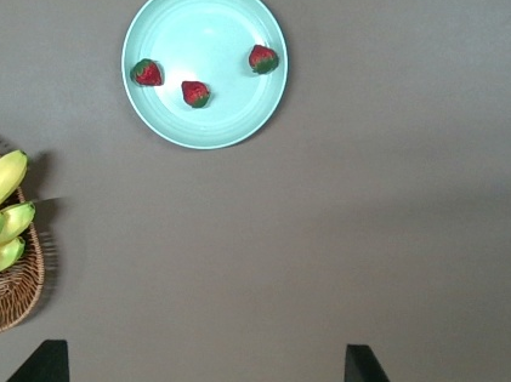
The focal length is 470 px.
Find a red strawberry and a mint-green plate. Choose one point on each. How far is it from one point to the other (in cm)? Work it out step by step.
Red strawberry: pixel (197, 93), depth ~ 56.0 cm
Mint-green plate: pixel (199, 27), depth ~ 57.2 cm
Gap across the image ~ 8.4 cm
Depth gap = 57.2 - 56.0 = 1.2 cm
Total distance = sqrt(gap across the image**2 + depth gap**2) = sqrt(8.4**2 + 1.2**2) = 8.5 cm
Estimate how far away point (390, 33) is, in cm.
56.9
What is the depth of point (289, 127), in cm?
59.4
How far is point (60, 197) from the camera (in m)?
0.621
